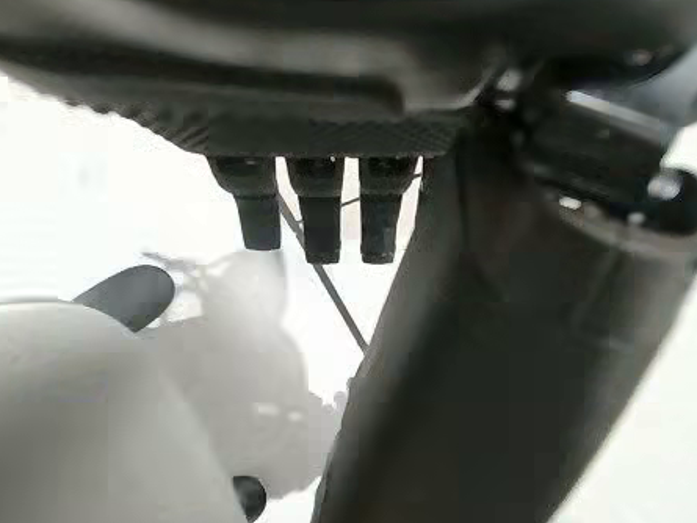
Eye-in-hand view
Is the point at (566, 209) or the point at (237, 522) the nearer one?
The point at (566, 209).

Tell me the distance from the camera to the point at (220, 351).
59.3 cm.

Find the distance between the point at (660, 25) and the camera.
4.4 cm.

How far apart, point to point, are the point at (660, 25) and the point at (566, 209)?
1.9 cm.

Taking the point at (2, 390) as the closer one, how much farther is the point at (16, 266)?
43.8 cm.

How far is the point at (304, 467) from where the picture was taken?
60.9 cm.

